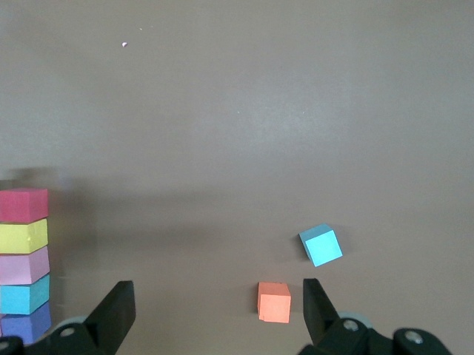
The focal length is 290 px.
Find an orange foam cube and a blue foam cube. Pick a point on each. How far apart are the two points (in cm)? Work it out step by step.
Orange foam cube: pixel (274, 302), depth ≈ 59.0 cm
Blue foam cube: pixel (320, 240), depth ≈ 58.0 cm
Difference in the image plane ≈ 16.0 cm
Depth difference = 59.0 − 58.0 = 1.0 cm
Straight-line distance = √(difference in the image plane² + depth difference²) = √(16.0² + 1.0²) = 16.0 cm
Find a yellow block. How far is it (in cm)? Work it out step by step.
Position in the image: (18, 238)
Opposite edges: (23, 224), (23, 253)
Span in the image = 253 − 224 = 29 px
Actual span ≈ 5.9 cm
Depth = focal length × actual span / span in the image = 290 × 5.9 / 29 = 59.0 cm
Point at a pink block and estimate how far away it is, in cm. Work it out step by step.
Position in the image: (20, 269)
Opposite edges: (21, 254), (27, 284)
Span in the image = √((27 − 21)² + (284 − 254)²) = 31 px
Actual span ≈ 6.3 cm
Depth = focal length × actual span / span in the image = 290 × 6.3 / 31 = 58.9 cm
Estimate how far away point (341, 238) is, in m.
0.633
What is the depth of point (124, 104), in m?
0.595
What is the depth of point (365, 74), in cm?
59.8
